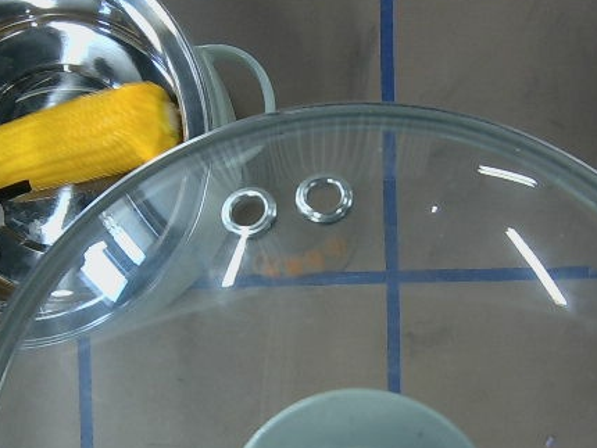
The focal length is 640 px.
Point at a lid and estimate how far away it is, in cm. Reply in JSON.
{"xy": [424, 254], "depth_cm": 48.9}
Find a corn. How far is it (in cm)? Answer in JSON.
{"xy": [100, 135], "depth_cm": 39.7}
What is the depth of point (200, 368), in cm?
45.0
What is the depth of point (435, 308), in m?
0.493
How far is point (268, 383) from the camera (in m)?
0.457
